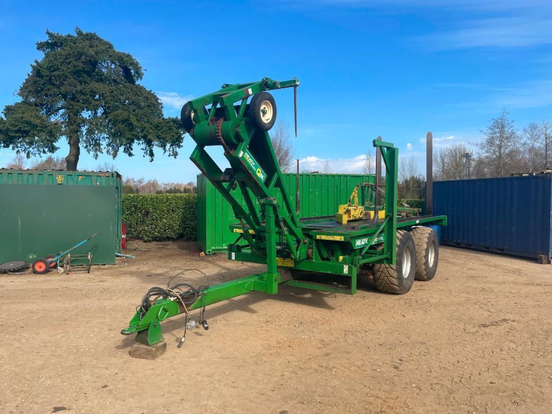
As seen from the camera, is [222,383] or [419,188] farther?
[419,188]

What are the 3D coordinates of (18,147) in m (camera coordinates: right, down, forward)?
(-13.48, -3.12, 21.95)

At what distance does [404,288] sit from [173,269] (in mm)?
5696

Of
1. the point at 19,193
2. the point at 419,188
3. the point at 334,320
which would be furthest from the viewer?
the point at 419,188

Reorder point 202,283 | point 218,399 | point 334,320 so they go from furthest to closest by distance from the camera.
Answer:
point 202,283 > point 334,320 > point 218,399

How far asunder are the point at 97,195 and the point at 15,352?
6.61 m

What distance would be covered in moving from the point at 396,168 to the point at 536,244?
810cm

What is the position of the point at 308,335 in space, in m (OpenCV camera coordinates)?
(0.44, 1.73, 5.64)

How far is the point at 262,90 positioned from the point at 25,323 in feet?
15.7

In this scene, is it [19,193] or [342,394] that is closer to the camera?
[342,394]

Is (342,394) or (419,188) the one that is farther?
(419,188)

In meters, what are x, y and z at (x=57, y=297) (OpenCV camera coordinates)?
(-4.01, 1.66, 7.70)

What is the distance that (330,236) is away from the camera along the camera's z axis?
242 inches

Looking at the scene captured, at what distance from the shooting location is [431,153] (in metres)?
13.6

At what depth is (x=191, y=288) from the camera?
5.04 metres

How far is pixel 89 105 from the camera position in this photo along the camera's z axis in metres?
23.2

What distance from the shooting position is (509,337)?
5.61 m

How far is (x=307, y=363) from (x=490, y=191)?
11.5m

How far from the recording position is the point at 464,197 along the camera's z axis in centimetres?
1484

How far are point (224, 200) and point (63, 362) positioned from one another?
8.22 m

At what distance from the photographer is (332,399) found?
12.8 ft

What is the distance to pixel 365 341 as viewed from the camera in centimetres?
542

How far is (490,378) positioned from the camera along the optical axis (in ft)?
14.3
